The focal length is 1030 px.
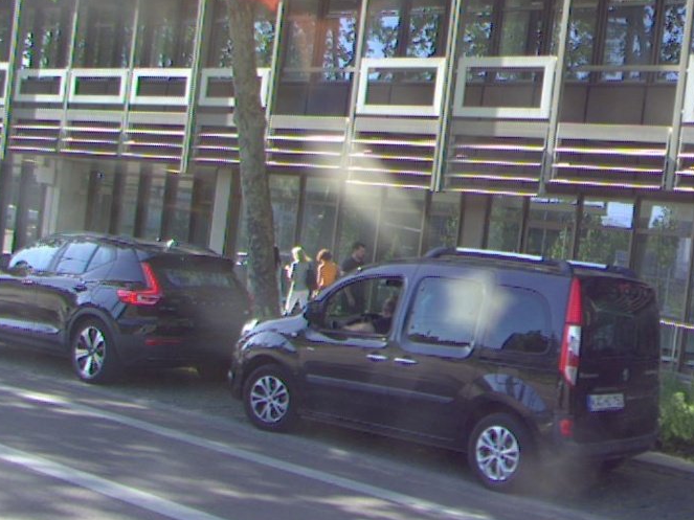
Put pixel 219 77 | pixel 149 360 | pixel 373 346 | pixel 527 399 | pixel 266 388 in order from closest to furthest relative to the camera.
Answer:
pixel 527 399, pixel 373 346, pixel 266 388, pixel 149 360, pixel 219 77

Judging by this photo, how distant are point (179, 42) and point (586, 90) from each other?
40.6ft

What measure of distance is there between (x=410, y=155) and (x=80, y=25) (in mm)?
11065

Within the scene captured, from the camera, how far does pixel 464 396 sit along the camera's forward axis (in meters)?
8.41

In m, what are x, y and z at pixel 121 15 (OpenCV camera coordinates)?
(-5.67, -6.18, 29.82)

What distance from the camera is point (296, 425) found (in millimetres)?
9956

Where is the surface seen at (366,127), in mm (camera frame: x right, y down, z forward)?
(472, -2599, 21720)

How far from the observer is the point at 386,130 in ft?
70.0

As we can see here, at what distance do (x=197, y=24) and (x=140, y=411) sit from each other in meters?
18.4

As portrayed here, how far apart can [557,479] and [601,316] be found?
1611mm

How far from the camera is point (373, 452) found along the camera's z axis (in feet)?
31.3

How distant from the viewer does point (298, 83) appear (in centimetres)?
2497

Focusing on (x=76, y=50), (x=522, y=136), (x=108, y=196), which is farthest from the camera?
(x=108, y=196)

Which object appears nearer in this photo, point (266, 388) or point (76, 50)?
point (266, 388)

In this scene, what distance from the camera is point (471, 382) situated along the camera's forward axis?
827 cm

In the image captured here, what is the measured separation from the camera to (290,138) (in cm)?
2332

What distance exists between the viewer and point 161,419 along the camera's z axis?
10.6 m

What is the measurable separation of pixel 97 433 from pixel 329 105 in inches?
612

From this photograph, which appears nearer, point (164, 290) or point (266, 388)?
point (266, 388)

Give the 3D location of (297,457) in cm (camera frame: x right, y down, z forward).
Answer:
(-40, 164, 920)

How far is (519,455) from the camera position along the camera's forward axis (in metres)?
8.01

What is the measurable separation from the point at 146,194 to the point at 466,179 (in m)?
16.3

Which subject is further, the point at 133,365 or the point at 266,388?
the point at 133,365
